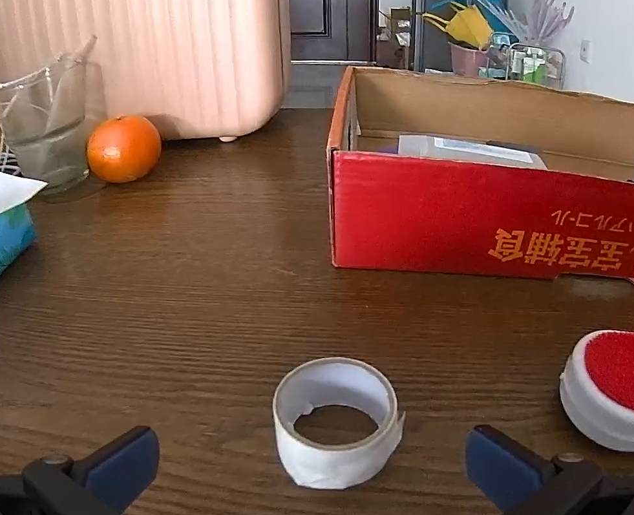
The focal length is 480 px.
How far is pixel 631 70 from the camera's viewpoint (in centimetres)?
119.1

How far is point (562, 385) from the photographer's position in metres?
0.177

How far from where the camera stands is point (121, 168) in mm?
366

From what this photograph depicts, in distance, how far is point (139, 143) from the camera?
0.368m

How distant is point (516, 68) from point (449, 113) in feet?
5.128

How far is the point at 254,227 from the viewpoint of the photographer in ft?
1.027

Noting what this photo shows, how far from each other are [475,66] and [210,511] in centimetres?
249.7

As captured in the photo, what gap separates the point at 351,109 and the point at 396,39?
12.256ft

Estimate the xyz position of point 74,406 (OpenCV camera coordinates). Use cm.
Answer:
(-10.9, 6.4, 19.0)

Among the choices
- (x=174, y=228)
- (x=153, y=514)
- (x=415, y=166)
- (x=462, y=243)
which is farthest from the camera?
(x=174, y=228)

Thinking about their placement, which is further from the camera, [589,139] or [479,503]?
[589,139]

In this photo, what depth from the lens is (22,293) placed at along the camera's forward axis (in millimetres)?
262

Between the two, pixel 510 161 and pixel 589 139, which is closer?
pixel 510 161

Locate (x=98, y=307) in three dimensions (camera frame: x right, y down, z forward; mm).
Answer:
(-121, 26, 248)

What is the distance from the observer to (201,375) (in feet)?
0.678

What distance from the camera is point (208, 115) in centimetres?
42.1

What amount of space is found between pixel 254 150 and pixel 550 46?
6.526ft

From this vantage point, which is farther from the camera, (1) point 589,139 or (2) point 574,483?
(1) point 589,139

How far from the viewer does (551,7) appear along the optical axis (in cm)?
178.7

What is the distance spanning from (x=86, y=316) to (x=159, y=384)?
0.073 meters

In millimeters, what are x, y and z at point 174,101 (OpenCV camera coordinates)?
(-128, -145, 413)

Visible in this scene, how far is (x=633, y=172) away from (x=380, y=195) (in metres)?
0.343

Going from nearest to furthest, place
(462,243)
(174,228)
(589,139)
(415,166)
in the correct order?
(415,166), (462,243), (174,228), (589,139)
